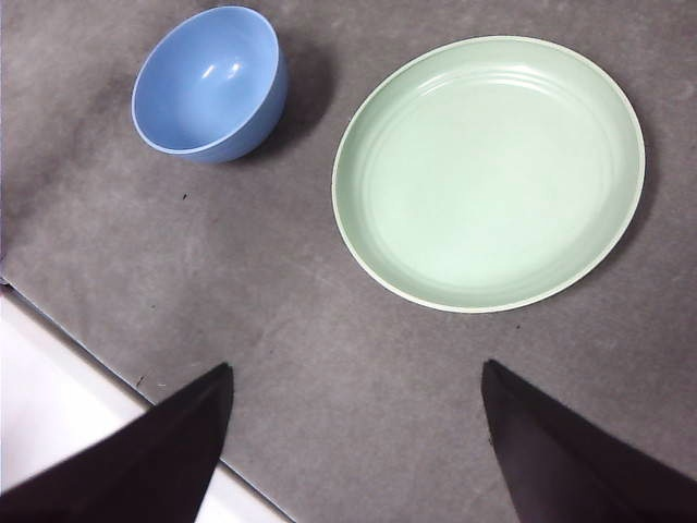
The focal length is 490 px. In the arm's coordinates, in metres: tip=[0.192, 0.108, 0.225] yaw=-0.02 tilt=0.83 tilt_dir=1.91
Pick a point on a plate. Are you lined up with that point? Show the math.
Plate: at (488, 173)
Spot straight below the gripper: (476, 430)
Error right in the picture ≈ 0.024 m
Error up in the picture ≈ 0.171 m
Picture right, in the arm's axes = (cos(yaw), sin(yaw)) = (cos(-0.02), sin(-0.02)) = (1.000, -0.020)
Picture up, in the arm's axes = (-sin(yaw), cos(yaw)) = (0.020, 1.000)
Move = error right × picture right + error up × picture up = 0.024 × (1.000, -0.020) + 0.171 × (0.020, 1.000) = (0.027, 0.171) m
Target = tip + move = (0.192, 0.108) + (0.027, 0.171) = (0.219, 0.279) m
Length of the move = √(0.027² + 0.171²) = 0.173 m
Lined up (within 0.02 m)? 0.173 ≥ 0.02, so no
